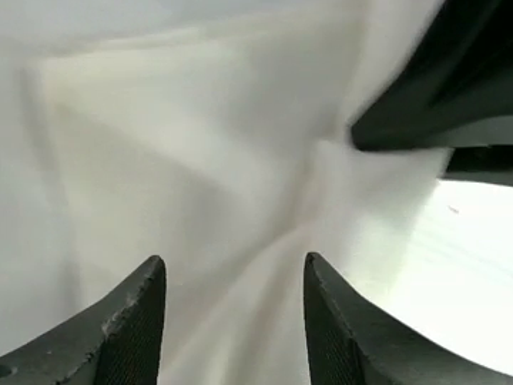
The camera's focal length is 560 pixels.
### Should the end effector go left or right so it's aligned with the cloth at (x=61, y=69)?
left

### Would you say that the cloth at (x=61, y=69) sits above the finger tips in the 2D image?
yes

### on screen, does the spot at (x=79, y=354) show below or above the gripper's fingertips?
below

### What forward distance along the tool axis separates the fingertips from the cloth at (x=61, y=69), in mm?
62 mm

